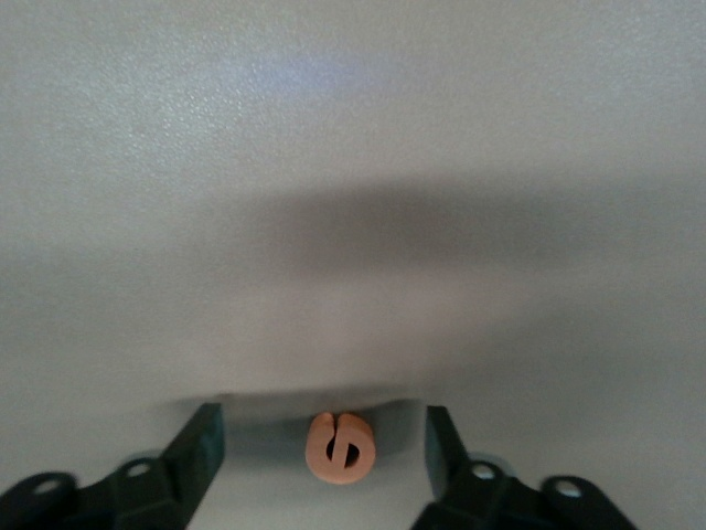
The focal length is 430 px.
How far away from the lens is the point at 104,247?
0.470ft

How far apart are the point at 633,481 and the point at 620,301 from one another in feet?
0.25

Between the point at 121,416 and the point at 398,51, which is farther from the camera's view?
the point at 121,416

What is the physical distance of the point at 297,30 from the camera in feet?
0.42

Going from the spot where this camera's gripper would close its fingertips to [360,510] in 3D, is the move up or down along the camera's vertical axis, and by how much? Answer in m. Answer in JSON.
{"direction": "down", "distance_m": 0.037}

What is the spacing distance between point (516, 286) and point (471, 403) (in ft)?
0.15

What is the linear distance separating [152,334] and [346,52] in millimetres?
115

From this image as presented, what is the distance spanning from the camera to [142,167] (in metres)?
0.14

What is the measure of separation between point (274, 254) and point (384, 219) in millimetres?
39

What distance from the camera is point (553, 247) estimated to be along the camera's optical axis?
0.477ft

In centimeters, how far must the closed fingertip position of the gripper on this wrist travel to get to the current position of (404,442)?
3.0

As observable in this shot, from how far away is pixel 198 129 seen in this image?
0.14m

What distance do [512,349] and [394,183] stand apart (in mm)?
73

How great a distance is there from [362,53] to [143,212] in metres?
0.09

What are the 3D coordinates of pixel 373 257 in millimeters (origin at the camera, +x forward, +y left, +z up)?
(145, -6, 3)

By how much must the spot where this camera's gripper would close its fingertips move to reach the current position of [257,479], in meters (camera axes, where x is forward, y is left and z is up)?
(0.000, 0.027, -0.023)

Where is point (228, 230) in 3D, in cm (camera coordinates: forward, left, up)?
(14.2, 4.2, 1.2)

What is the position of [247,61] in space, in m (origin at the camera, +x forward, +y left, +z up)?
(0.131, 0.033, 0.063)

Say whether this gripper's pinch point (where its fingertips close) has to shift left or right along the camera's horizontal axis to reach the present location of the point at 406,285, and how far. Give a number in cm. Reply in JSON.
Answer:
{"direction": "right", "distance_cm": 2.8}

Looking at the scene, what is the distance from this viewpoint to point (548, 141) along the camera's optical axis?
138 millimetres

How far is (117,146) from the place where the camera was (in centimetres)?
13.6

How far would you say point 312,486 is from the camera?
165mm

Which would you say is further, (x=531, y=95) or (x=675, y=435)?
(x=675, y=435)

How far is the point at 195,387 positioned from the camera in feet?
0.51
